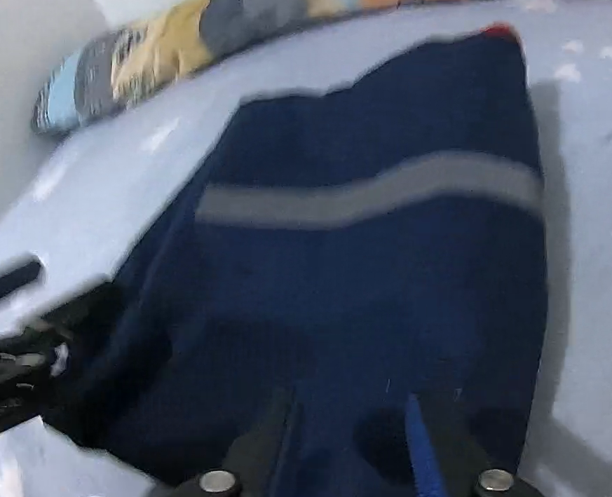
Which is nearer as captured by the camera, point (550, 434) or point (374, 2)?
point (550, 434)

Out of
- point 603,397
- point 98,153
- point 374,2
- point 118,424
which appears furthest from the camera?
point 98,153

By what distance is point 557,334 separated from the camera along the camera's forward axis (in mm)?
190

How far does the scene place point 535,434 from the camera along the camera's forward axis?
165 mm

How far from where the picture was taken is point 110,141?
0.763 meters

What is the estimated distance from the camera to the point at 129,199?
22.99 inches

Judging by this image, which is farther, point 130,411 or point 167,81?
point 167,81

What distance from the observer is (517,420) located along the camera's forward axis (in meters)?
0.155

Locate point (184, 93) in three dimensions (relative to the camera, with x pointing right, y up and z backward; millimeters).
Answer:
(-226, 283, -741)

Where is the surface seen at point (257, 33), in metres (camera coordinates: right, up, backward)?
(-0.096, 0.391, -0.726)

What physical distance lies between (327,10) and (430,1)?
0.560 ft

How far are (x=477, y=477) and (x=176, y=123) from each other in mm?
695

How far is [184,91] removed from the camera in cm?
75.0

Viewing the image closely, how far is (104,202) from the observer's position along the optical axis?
24.16 inches

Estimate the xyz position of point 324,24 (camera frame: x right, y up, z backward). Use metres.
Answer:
(0.023, 0.399, -0.703)

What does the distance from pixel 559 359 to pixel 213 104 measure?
24.25 inches

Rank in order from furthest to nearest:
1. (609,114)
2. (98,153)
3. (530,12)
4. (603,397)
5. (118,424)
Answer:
(98,153) > (530,12) > (609,114) > (118,424) > (603,397)

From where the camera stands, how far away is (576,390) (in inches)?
6.59

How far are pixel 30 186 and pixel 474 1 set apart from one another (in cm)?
95.9

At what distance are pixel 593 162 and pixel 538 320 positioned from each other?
15.1cm

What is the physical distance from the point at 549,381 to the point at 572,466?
44 mm

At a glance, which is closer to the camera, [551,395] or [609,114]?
[551,395]

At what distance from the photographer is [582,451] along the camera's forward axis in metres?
0.148
